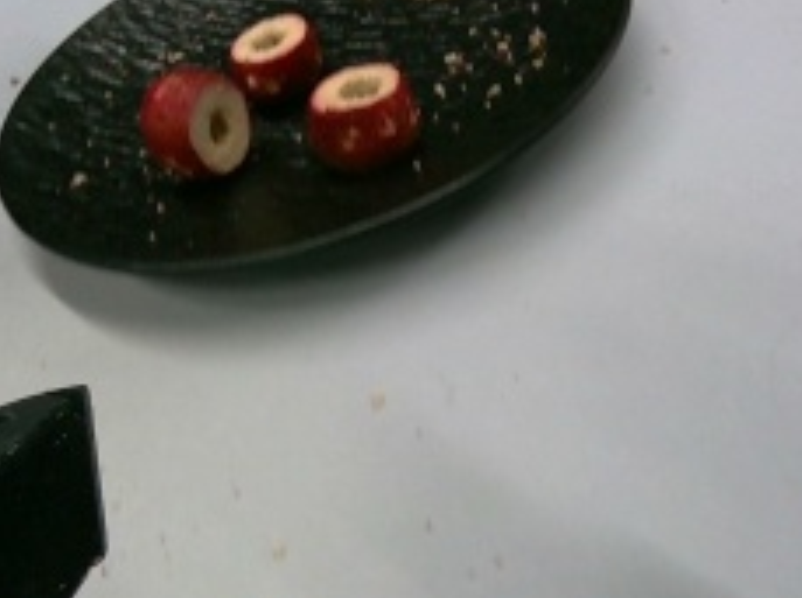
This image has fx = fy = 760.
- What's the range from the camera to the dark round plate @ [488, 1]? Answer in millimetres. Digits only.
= 251
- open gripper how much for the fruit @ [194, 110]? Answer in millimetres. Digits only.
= 32
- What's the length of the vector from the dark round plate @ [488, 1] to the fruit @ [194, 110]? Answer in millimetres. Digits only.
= 107
